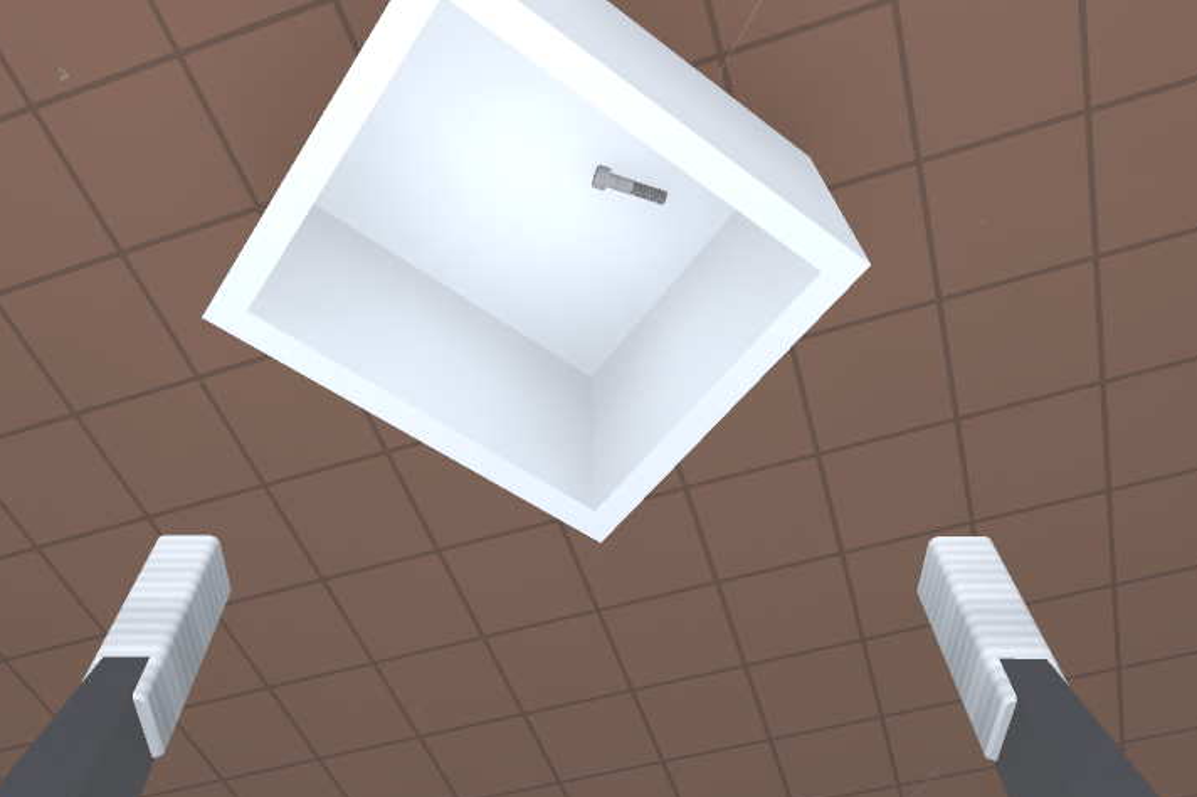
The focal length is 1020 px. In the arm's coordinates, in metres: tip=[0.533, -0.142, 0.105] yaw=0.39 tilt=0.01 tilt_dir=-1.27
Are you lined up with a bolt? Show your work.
Bolt: at (626, 185)
Where the gripper would land: (573, 208)
Error right in the picture: about 0.014 m
Error up in the picture: about 0.008 m
Picture right, in the arm's axes = (cos(yaw), sin(yaw)) = (cos(0.39), sin(0.39)) = (0.925, 0.380)
Picture up, in the arm's axes = (-sin(yaw), cos(yaw)) = (-0.380, 0.925)
Move = error right * picture right + error up * picture up = 0.014 * (0.925, 0.380) + 0.008 * (-0.380, 0.925) = (0.010, 0.013) m
Goal = tip + move = (0.533, -0.142) + (0.010, 0.013) = (0.543, -0.129) m
Distance to move = sqrt(0.010^2 + 0.013^2) = 0.016 m
Lined up (within 0.02 m)? 0.016 < 0.02, so yes
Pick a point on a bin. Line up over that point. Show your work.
Bin: at (533, 263)
Where the gripper would land: (573, 208)
Error right in the picture: about -0.011 m
Error up in the picture: about -0.016 m
Picture right, in the arm's axes = (cos(yaw), sin(yaw)) = (cos(0.39), sin(0.39)) = (0.925, 0.380)
Picture up, in the arm's axes = (-sin(yaw), cos(yaw)) = (-0.380, 0.925)
Move = error right * picture right + error up * picture up = -0.011 * (0.925, 0.380) + (-0.016) * (-0.380, 0.925) = (-0.004, -0.019) m
Goal = tip + move = (0.533, -0.142) + (-0.004, -0.019) = (0.529, -0.161) m
Distance to move = sqrt((-0.004)^2 + (-0.019)^2) = 0.019 m
Lined up already (within 0.02 m)? 0.019 < 0.02, so yes
